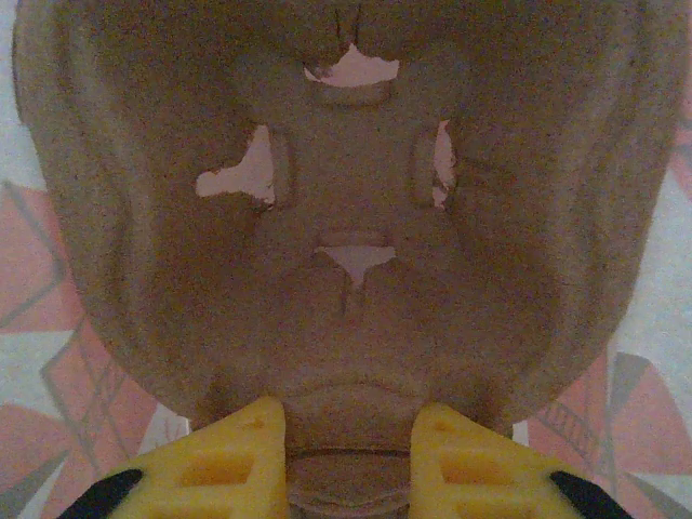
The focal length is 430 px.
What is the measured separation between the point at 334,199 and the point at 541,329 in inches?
2.35

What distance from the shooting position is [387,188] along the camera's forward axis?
11.3 cm

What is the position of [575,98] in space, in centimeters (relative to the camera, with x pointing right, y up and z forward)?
(3.9, 2.8, 7.1)

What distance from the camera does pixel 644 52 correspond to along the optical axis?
66 mm

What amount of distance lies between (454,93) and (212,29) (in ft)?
0.179

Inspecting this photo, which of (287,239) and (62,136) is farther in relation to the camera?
(287,239)

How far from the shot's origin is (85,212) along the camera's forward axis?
2.94 inches

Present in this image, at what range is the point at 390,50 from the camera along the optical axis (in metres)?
0.097

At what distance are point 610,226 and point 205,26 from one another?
0.085m

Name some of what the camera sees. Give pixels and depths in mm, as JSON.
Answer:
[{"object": "pulp carrier", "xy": [346, 216], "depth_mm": 115}]

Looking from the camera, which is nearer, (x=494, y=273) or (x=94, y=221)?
(x=94, y=221)

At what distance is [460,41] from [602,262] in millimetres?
53

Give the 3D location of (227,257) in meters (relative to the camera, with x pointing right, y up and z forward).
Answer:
(-0.029, 0.001, 0.104)

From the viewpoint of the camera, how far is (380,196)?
0.372 feet

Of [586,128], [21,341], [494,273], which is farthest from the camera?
[21,341]

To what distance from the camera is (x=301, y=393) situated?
86 mm

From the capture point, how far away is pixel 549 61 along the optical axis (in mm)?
74

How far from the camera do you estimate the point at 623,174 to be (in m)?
0.070
